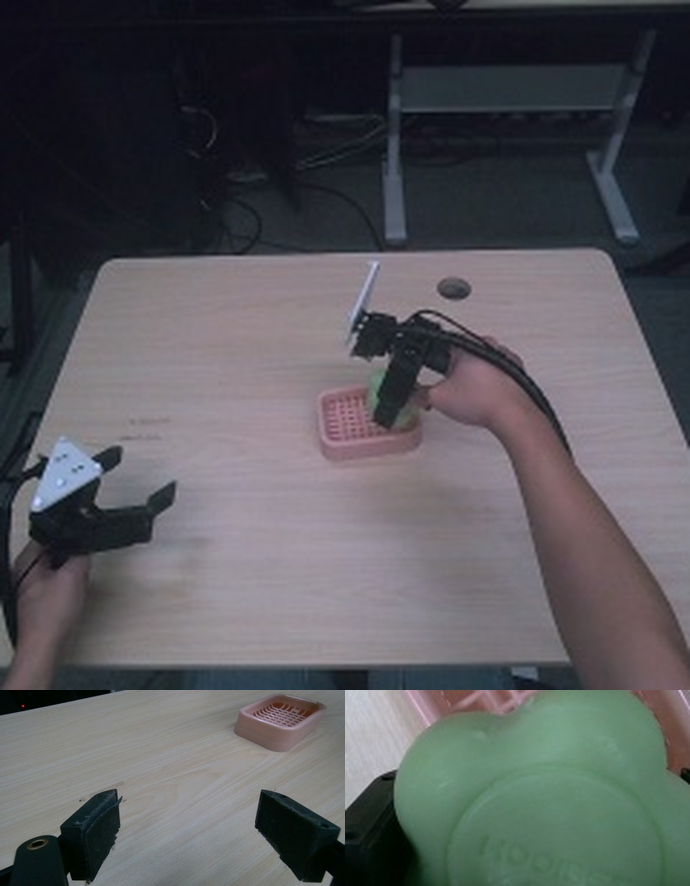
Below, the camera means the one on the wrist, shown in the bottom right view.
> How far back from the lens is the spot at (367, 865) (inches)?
approx. 2.6 in
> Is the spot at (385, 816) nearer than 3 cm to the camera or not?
no
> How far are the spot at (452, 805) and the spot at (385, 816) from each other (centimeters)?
approx. 1.6 cm
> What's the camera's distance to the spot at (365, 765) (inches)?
approx. 6.7 in
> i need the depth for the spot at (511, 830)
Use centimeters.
approx. 6.6 cm
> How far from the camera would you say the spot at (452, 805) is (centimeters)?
approx. 6.7 cm
